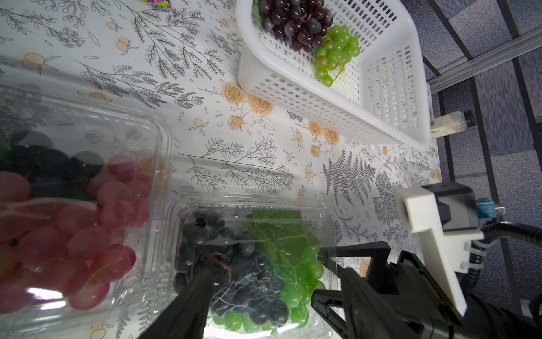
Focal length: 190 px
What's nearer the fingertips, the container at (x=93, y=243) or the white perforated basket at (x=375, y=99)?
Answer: the container
